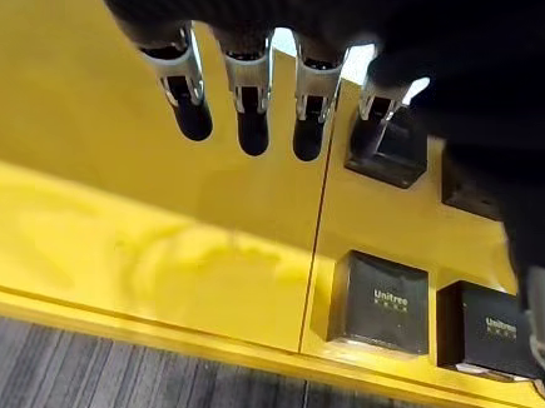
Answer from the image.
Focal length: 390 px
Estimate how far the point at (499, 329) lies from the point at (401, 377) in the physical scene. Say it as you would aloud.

twelve centimetres

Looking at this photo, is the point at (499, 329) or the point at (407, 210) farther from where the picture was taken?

the point at (407, 210)

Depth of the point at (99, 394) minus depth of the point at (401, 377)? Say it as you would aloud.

eight centimetres

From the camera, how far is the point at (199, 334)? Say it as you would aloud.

thirty-six centimetres

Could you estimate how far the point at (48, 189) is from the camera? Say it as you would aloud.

thirty-nine centimetres

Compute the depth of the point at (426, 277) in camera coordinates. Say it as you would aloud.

forty-three centimetres

